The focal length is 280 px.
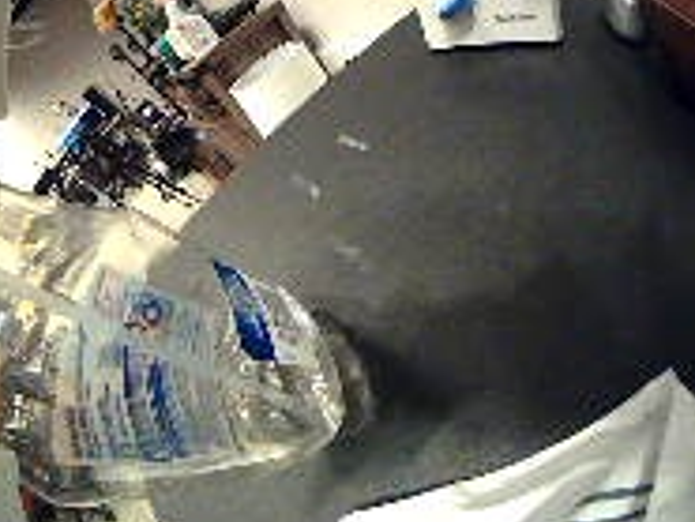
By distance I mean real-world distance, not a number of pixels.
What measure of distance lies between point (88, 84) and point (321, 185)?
19.914 feet

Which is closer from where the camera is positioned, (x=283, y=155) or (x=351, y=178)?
(x=351, y=178)

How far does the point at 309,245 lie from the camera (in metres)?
0.236

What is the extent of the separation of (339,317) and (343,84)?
318mm

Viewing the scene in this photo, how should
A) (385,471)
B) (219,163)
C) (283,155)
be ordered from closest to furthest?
(385,471) → (283,155) → (219,163)

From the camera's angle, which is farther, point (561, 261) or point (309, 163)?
point (309, 163)

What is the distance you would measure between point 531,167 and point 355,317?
168mm

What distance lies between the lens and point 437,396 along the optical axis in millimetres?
148

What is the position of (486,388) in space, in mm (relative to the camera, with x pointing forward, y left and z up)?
(139, -75, -69)

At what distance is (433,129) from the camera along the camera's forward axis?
237 mm

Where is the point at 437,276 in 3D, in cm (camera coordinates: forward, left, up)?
(18.0, -5.8, -1.0)

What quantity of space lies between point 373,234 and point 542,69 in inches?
9.77

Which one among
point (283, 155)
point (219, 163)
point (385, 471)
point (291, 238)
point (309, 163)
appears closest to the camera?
point (385, 471)

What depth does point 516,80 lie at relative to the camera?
0.728 feet

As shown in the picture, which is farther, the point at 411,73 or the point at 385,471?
the point at 411,73

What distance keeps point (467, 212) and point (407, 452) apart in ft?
0.510

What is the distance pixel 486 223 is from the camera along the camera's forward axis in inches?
7.12

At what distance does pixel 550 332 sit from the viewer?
0.137m

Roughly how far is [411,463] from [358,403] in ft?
0.148

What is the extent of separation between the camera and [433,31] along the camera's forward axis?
267mm

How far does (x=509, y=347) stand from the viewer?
144 mm

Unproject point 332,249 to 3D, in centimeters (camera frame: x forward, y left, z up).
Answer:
(22.4, 1.2, 0.9)

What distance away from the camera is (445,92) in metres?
0.254
